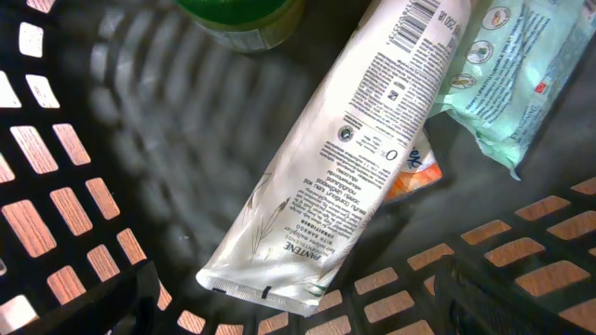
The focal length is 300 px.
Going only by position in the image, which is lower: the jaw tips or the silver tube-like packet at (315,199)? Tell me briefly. In the image, the jaw tips appear lower than the silver tube-like packet at (315,199).
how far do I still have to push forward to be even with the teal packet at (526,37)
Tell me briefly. About 3.8 inches, forward only.
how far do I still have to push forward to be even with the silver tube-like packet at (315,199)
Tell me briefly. About 2.2 inches, forward only.
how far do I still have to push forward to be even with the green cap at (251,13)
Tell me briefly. About 2.9 inches, forward only.
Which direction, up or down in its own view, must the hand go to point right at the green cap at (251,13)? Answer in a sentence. It's up.
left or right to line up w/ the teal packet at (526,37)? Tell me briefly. From what I can see, right.
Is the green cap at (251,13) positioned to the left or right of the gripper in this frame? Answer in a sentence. I'm going with left.
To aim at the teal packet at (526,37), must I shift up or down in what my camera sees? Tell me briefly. Up, in its own frame.
